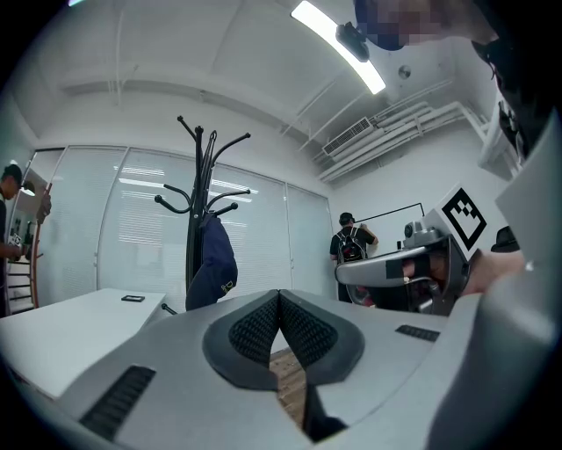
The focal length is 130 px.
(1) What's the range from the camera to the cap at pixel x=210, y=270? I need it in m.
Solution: 0.26 m.
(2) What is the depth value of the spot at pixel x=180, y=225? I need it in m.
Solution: 1.17 m.
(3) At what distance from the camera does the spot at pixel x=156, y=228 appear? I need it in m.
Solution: 1.03 m.
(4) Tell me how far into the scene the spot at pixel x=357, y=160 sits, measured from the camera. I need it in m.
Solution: 2.00 m.
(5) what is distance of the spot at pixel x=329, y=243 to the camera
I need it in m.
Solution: 2.35 m.
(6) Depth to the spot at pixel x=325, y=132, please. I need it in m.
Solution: 2.11 m.
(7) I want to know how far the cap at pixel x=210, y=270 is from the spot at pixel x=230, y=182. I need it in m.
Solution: 1.53 m.
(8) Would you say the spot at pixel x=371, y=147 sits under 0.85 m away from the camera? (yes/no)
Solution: No.
